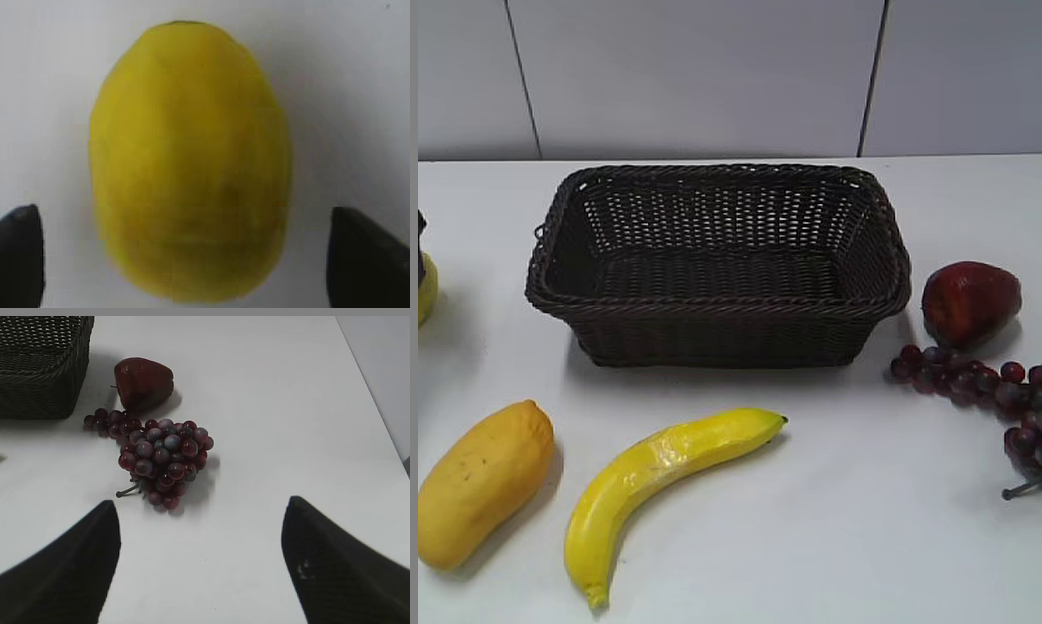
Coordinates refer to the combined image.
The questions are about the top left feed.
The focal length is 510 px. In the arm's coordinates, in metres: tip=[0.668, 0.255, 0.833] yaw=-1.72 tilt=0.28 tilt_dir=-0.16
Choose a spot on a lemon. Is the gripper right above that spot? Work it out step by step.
Lemon: pixel (191, 160)
Where the gripper would land: (183, 215)
Gap right in the image: about 0.001 m
Gap up in the image: about 0.023 m
Image right, in the arm's axes = (cos(yaw), sin(yaw)) = (cos(-1.72), sin(-1.72)) = (-0.149, -0.989)
Image up, in the arm's axes = (-sin(yaw), cos(yaw)) = (0.989, -0.149)
Move = gap right * image right + gap up * image up = 0.001 * (-0.149, -0.989) + 0.023 * (0.989, -0.149) = (0.023, -0.004) m
Target = tip + move = (0.668, 0.255) + (0.023, -0.004) = (0.691, 0.251) m
Length of the move = sqrt(0.023^2 + (-0.004)^2) = 0.023 m
Lined up (within 0.02 m)? 0.023 >= 0.02, so no
